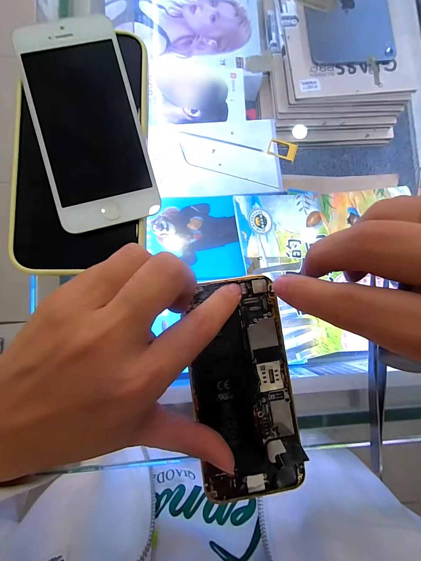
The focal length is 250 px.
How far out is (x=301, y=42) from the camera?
388 mm

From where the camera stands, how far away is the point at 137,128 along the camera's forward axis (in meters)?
0.147

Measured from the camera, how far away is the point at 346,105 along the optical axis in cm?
40.7

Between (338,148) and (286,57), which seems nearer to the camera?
(286,57)

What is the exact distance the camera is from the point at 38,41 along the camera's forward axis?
14.3cm

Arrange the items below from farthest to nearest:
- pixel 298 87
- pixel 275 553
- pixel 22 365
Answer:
pixel 298 87
pixel 275 553
pixel 22 365

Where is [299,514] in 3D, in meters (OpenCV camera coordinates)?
(0.063, 0.167, 0.180)

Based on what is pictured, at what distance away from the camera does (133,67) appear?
153 mm

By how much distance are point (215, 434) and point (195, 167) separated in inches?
11.70

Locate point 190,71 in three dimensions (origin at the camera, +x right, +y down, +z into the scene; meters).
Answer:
(-0.031, -0.330, 0.400)

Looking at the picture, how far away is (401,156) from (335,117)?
6.41 inches

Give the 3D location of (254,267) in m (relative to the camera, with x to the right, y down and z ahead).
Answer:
(0.028, -0.009, 0.162)

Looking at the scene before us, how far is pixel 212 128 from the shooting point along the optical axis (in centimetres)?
32.8

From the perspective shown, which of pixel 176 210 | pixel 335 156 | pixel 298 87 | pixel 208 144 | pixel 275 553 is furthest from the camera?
pixel 335 156

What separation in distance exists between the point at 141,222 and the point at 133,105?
6.8cm

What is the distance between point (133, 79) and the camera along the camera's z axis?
5.97 inches

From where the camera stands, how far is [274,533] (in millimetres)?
174

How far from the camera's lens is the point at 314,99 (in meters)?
0.394

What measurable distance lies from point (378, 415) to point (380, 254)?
0.118 m

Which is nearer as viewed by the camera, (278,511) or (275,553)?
(275,553)

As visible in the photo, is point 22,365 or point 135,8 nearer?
point 22,365

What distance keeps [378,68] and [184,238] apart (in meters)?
0.418

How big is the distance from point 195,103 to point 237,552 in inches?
20.11
